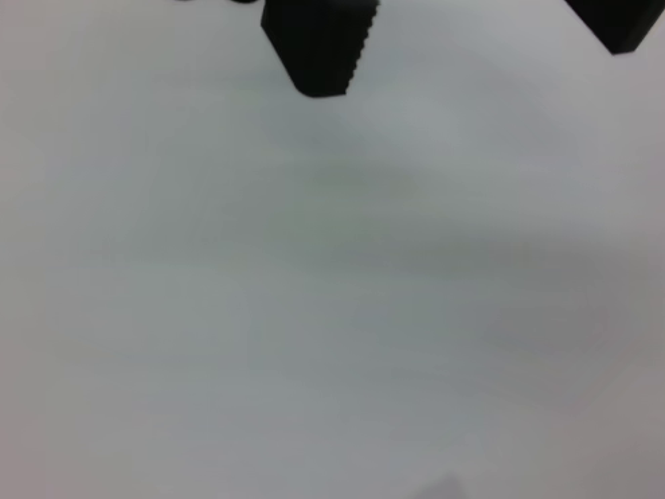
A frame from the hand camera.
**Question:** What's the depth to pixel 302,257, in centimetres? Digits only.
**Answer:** 26.4

